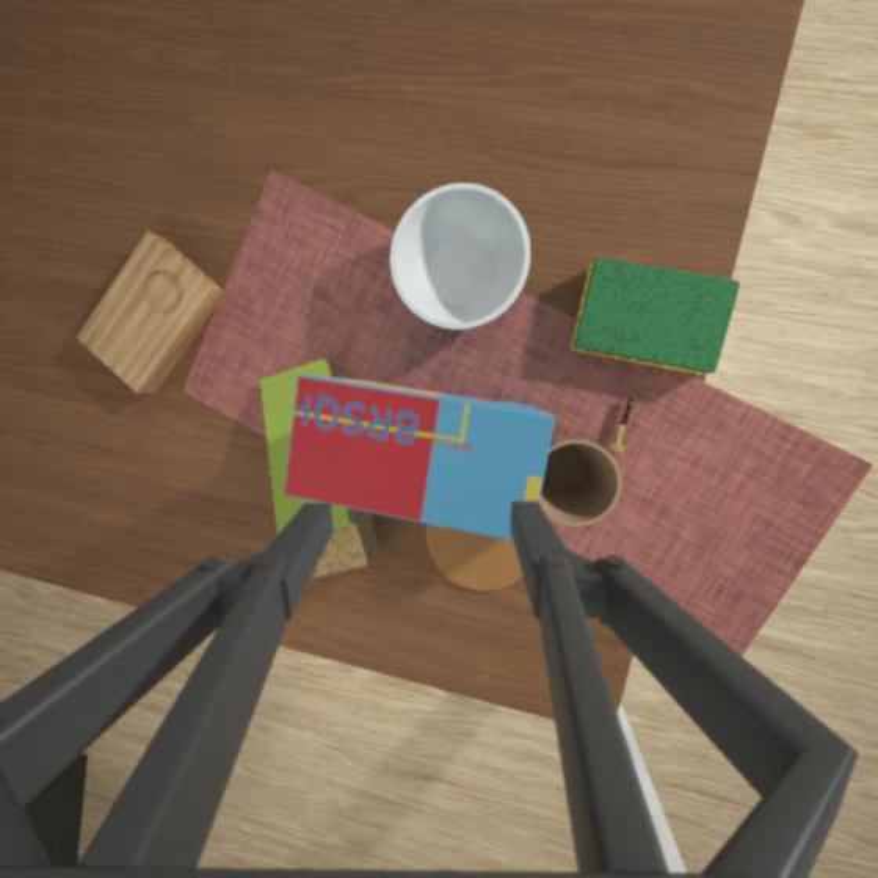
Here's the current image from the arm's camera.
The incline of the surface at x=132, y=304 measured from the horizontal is 0°.
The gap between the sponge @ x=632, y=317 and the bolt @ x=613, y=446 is 3 cm.
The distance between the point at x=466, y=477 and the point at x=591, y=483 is 17 cm.
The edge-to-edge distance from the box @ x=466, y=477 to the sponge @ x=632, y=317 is 5 cm.
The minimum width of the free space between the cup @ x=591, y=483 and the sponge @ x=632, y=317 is 7 cm.
